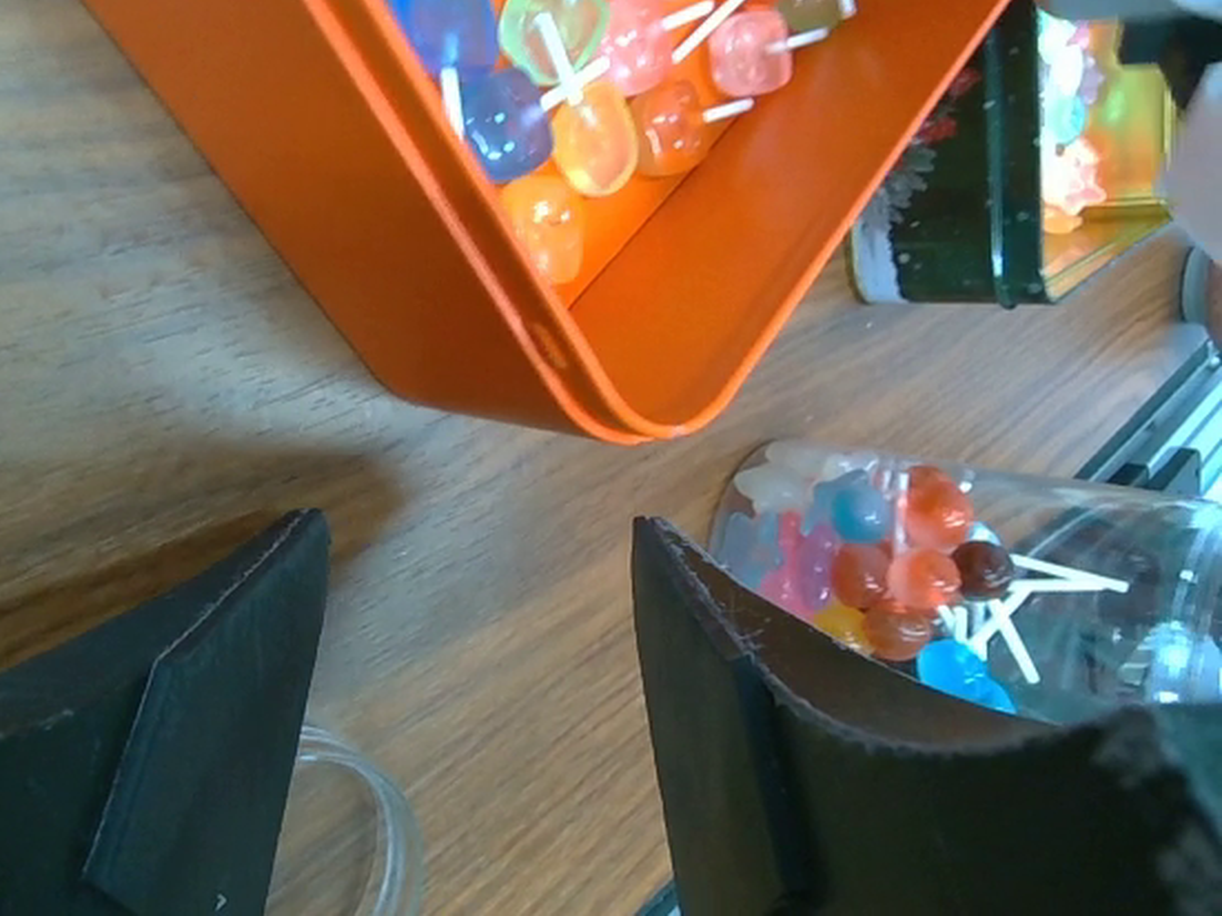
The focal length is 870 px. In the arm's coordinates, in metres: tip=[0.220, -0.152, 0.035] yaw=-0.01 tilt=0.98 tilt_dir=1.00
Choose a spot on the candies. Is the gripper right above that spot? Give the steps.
Candies: at (901, 540)
Spot straight below the gripper: (399, 509)
Offset right in the image ≈ 0.111 m
Offset up in the image ≈ -0.014 m
Image right, in the arm's axes = (cos(yaw), sin(yaw)) = (cos(-0.01), sin(-0.01)) = (1.000, -0.010)
Image up, in the arm's axes = (-sin(yaw), cos(yaw)) = (0.010, 1.000)
Move = offset right × image right + offset up × image up = 0.111 × (1.000, -0.010) + (-0.014) × (0.010, 1.000) = (0.111, -0.015) m
Goal = tip + move = (0.220, -0.152) + (0.111, -0.015) = (0.331, -0.167) m
Length of the move = √(0.111² + (-0.015)²) = 0.112 m
Lined up (within 0.02 m)? 0.112 ≥ 0.02, so no
